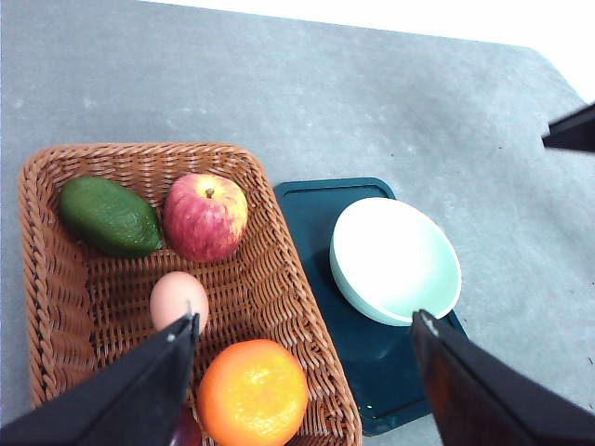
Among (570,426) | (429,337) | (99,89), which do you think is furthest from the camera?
(99,89)

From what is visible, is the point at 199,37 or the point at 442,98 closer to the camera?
the point at 199,37

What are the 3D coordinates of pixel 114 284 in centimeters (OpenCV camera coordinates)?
(-16.1, 5.2, 35.0)

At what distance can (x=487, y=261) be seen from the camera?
0.54 m

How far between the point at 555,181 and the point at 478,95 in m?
0.21

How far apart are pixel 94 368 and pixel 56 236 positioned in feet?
0.34

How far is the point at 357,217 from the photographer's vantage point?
44.1cm

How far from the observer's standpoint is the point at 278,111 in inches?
22.09

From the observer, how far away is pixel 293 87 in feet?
1.97

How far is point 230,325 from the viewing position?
36.6 centimetres

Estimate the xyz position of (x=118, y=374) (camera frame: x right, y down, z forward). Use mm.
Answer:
(-40, 32, 89)

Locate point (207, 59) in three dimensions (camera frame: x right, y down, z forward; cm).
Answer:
(-13.6, -21.8, 56.9)

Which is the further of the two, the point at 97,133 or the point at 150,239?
the point at 97,133

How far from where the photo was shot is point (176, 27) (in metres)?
0.58

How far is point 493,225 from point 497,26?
1.862 feet

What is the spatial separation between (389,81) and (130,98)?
0.41 metres

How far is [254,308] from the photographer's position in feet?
1.24

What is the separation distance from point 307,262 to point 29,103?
1.073 feet

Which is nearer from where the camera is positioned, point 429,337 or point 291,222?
point 429,337

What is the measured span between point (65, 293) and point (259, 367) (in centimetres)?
15.0

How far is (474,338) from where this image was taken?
46.7 centimetres

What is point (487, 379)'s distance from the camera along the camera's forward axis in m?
0.09

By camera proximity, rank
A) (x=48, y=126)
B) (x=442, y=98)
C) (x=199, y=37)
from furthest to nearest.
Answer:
1. (x=442, y=98)
2. (x=199, y=37)
3. (x=48, y=126)
